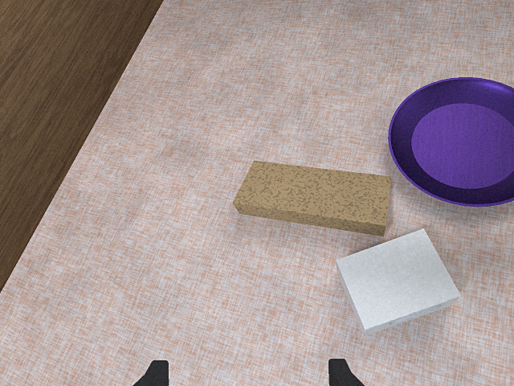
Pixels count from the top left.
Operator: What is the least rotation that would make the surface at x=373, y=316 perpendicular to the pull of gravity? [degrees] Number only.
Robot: 0
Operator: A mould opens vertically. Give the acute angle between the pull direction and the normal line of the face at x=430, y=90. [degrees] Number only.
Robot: 35
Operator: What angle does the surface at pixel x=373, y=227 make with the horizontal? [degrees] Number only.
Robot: 89
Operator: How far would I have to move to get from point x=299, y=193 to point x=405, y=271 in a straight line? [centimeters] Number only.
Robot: 12.2
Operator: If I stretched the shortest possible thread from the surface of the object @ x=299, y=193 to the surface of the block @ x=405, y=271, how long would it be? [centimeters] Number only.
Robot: 1.7
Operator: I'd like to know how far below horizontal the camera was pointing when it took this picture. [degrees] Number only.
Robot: 62
